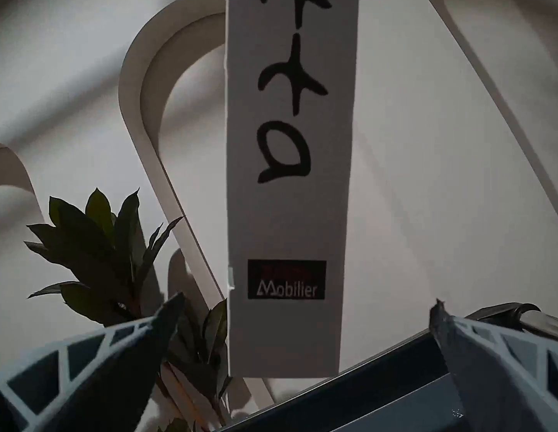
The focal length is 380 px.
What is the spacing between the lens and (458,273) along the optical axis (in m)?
1.270

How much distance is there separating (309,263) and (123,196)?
147.9 cm

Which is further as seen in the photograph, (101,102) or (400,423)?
(101,102)

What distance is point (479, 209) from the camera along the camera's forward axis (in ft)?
4.170

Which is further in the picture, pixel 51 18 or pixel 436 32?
pixel 51 18

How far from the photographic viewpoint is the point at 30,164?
154.3 centimetres

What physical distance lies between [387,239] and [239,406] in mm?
852

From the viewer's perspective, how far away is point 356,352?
4.853 feet

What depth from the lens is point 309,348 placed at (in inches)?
5.15

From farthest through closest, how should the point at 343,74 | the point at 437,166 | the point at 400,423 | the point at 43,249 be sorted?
the point at 437,166
the point at 43,249
the point at 400,423
the point at 343,74

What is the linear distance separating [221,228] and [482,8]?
59.29 inches

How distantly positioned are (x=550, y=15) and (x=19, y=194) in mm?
2608

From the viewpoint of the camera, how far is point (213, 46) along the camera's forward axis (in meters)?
1.664

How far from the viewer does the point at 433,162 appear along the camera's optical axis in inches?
51.47

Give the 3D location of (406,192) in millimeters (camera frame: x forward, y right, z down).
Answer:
(1316, 454, -87)

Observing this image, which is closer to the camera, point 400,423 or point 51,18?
point 400,423

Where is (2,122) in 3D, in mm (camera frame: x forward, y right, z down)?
(1584, -1238, -413)

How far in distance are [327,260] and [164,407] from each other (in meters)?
1.512

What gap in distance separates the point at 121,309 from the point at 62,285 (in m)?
0.209

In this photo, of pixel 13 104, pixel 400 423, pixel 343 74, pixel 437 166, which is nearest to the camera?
pixel 343 74

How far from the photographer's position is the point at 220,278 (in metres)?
1.587

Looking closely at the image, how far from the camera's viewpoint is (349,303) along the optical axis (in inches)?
58.91

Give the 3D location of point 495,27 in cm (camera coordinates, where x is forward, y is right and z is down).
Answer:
(148.5, 94.1, -83.3)
